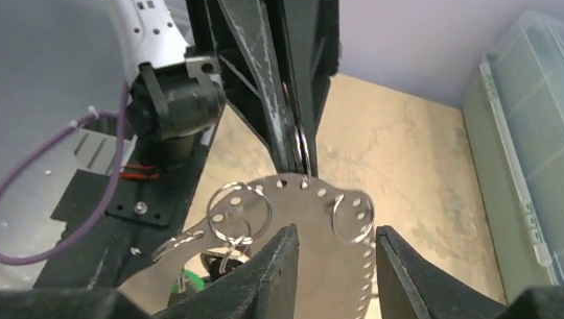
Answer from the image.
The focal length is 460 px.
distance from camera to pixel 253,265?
10.4cm
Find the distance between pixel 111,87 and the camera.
63.1cm
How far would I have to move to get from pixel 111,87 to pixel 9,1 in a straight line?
21.1cm
